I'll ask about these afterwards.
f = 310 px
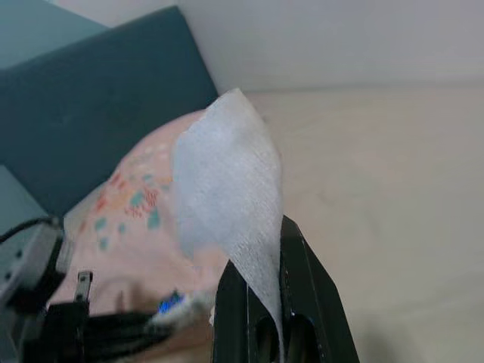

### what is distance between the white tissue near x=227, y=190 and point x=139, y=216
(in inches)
I get 14.6 in.

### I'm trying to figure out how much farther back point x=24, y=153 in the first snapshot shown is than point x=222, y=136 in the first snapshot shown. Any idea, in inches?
Point x=24, y=153 in the first snapshot shown is 31.6 in farther back.

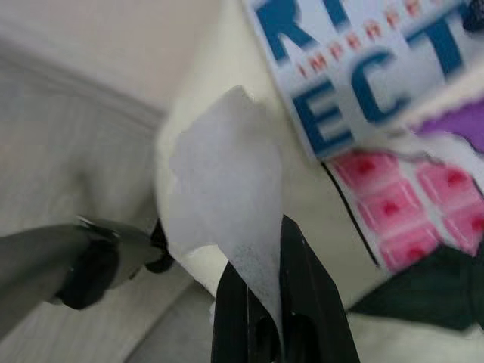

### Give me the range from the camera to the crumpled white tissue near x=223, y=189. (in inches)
The depth is 3.3 in.

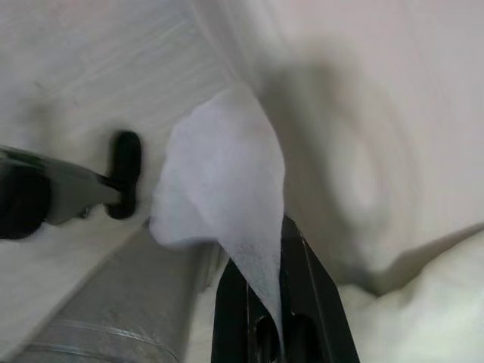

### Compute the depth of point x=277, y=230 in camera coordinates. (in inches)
2.9 in or so.

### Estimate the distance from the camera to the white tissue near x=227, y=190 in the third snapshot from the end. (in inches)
Maybe 3.4 in.

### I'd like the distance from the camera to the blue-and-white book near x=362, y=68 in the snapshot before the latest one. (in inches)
The blue-and-white book near x=362, y=68 in the snapshot before the latest one sits about 7.0 in away.

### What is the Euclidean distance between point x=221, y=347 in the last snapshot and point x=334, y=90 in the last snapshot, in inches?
5.7 in

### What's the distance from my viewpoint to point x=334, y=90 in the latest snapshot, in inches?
I'd say 6.6 in.

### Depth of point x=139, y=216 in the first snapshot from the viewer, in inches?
16.7 in from the camera.

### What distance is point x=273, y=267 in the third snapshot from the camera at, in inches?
Approximately 2.8 in.

